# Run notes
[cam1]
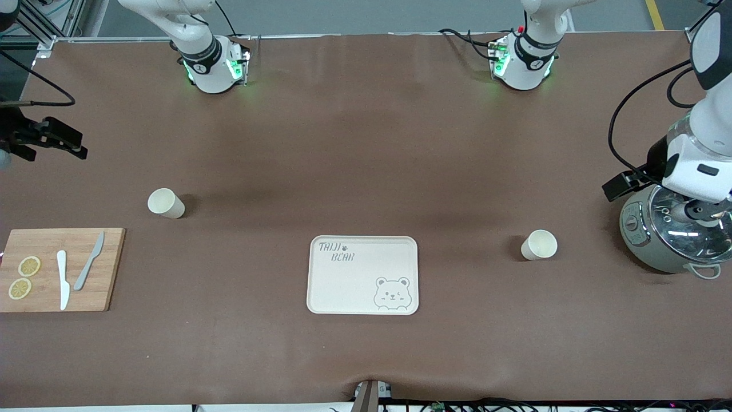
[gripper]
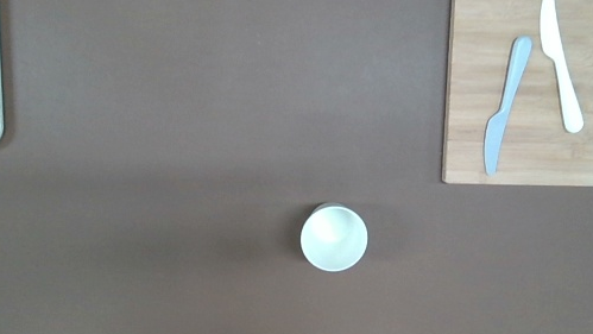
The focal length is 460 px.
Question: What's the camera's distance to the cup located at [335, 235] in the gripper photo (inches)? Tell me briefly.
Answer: 21.2 inches or so.

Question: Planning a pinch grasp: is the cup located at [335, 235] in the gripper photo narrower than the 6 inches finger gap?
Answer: Yes.

